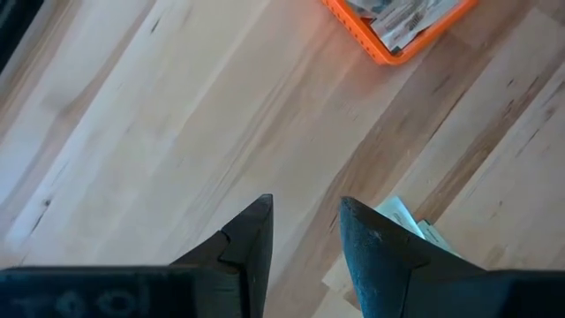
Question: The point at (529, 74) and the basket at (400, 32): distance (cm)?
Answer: About 10.6 cm, straight-line.

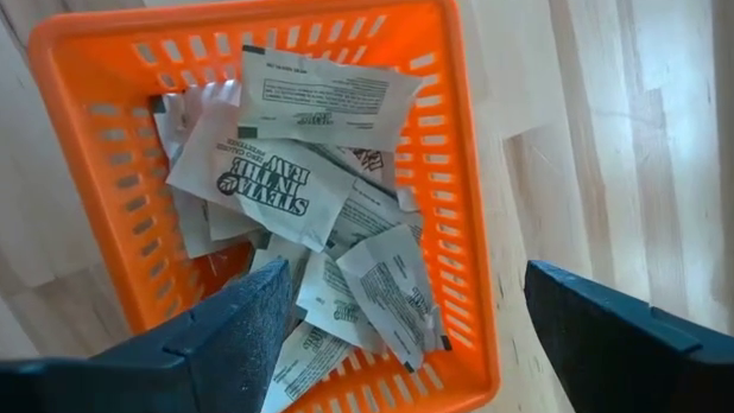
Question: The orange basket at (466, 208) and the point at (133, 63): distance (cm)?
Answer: About 11.5 cm, straight-line.

